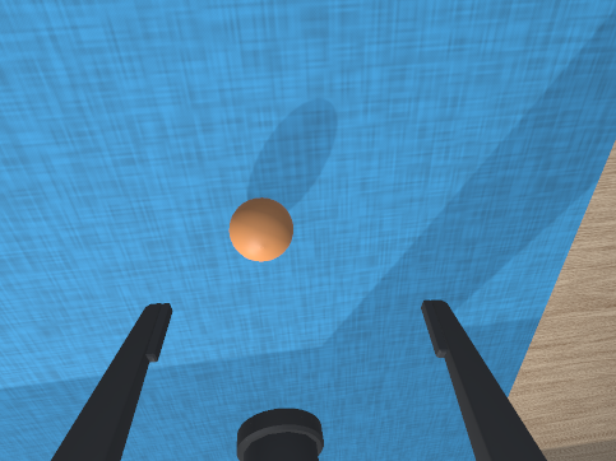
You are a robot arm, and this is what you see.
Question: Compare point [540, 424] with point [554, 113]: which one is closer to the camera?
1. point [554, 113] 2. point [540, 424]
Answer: 1. point [554, 113]

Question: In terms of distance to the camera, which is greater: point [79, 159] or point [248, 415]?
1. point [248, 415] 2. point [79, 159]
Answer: 1. point [248, 415]

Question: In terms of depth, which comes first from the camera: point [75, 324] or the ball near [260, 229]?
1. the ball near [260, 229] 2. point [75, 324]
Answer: 1. the ball near [260, 229]

